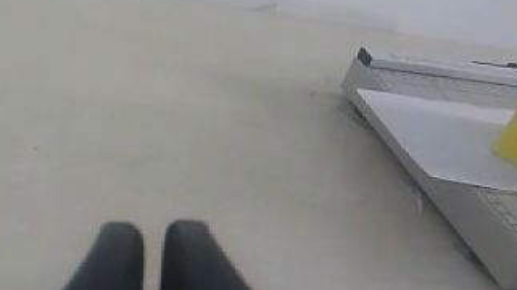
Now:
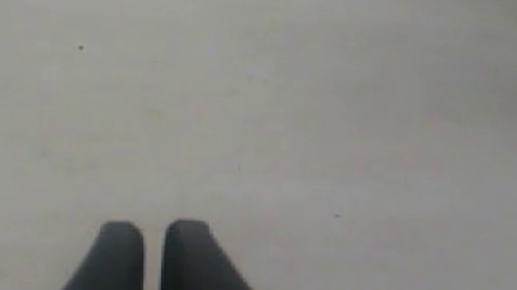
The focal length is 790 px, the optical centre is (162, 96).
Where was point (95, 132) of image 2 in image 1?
out of view
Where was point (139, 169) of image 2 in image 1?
out of view
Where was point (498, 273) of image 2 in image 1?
out of view
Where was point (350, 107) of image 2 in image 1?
[116, 180]
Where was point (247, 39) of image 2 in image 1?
[24, 104]
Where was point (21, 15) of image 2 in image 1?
out of view
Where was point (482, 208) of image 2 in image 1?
hidden
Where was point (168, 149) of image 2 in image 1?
out of view
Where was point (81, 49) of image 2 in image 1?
out of view
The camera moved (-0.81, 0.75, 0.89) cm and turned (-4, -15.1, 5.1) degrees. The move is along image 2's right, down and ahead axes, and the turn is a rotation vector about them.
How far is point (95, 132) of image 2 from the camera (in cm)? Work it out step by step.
In image 1: out of view, so can't triangulate
Estimated depth ≈ 42.4 cm
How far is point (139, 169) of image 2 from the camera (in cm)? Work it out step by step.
In image 1: out of view, so can't triangulate
Estimated depth ≈ 40.1 cm
